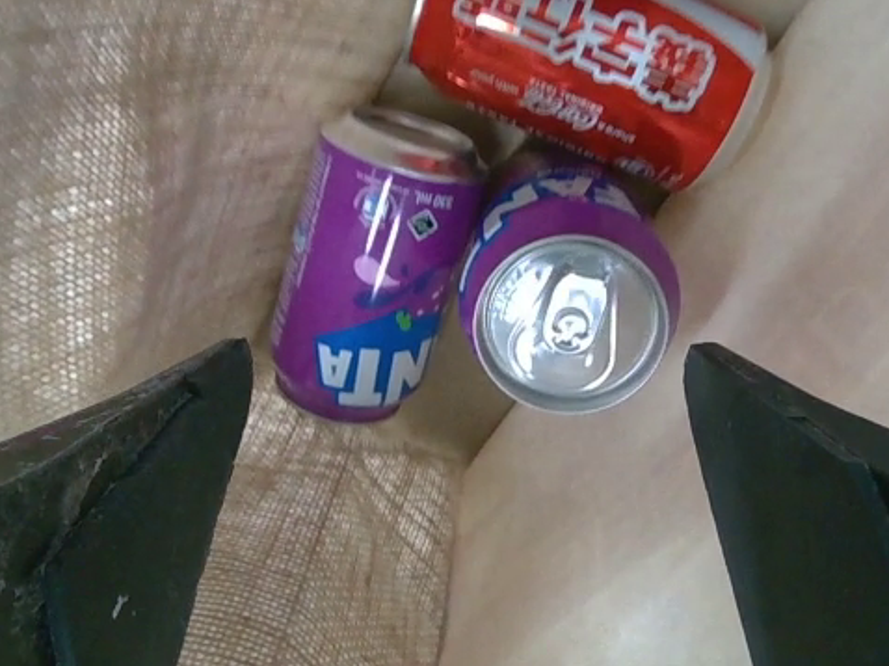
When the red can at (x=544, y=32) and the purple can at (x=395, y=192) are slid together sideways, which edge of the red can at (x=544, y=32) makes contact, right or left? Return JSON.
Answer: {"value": "left"}
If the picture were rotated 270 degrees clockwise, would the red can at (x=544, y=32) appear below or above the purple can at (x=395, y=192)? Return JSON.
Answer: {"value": "above"}
